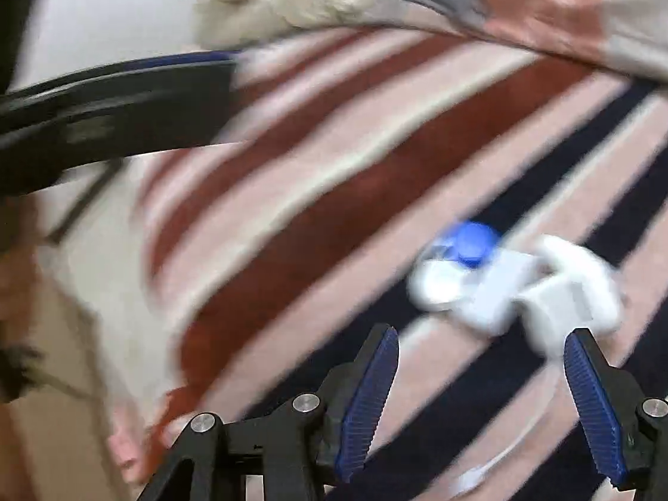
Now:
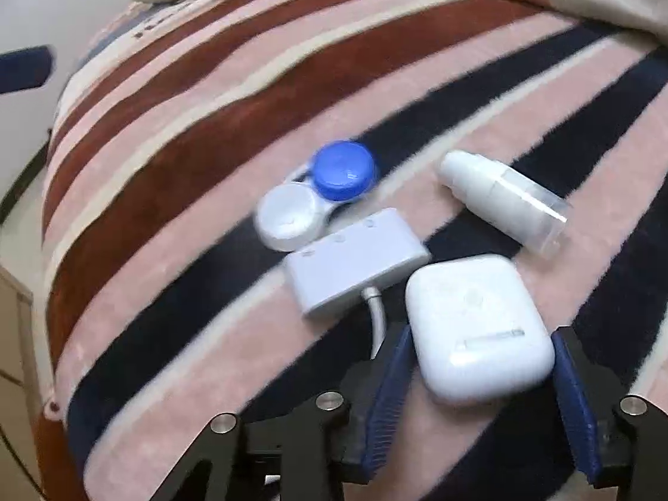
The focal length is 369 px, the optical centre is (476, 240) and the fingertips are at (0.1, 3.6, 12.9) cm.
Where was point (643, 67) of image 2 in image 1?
out of view
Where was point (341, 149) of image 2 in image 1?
[471, 230]
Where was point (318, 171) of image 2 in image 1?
[458, 248]
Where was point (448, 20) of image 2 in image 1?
[522, 89]
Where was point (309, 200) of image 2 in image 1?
[458, 271]
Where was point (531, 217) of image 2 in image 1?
[600, 281]
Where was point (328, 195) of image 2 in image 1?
[468, 265]
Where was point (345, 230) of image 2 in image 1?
[473, 292]
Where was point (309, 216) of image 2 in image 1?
[459, 283]
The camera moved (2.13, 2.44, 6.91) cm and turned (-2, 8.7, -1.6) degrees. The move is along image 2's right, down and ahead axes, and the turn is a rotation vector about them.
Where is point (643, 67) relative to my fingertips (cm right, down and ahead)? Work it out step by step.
Match in image 1: out of view, so can't triangulate
Estimated depth ≈ 25.7 cm
Right of the camera ≈ 13.8 cm
Down from the camera ≈ -14.3 cm
Offset = (right, down, depth) - fingertips = (13.8, -14.3, 25.7) - (0.1, 3.6, 12.9) = (13.7, -17.9, 12.8) cm
Between the fingers? no
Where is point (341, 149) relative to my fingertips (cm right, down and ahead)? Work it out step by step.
Match in image 1: (471, 230)
Lens distortion: too large to triangulate
Estimated depth ≈ 15.6 cm
Right of the camera ≈ -6.2 cm
Down from the camera ≈ -4.2 cm
Offset = (right, down, depth) - fingertips = (-6.2, -4.2, 15.6) - (0.1, 3.6, 12.9) = (-6.3, -7.8, 2.7) cm
Between the fingers? no
